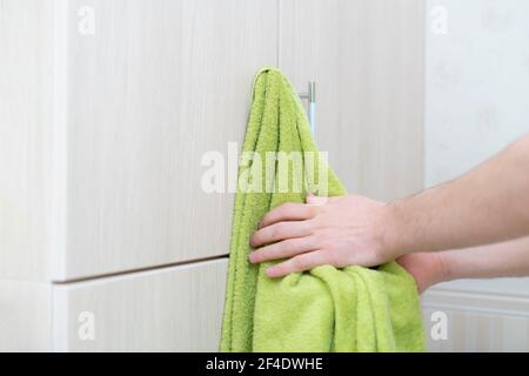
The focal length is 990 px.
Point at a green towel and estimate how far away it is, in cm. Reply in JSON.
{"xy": [316, 289], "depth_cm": 123.5}
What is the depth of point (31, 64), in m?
1.11
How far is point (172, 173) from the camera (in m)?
1.24
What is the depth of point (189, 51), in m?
1.27
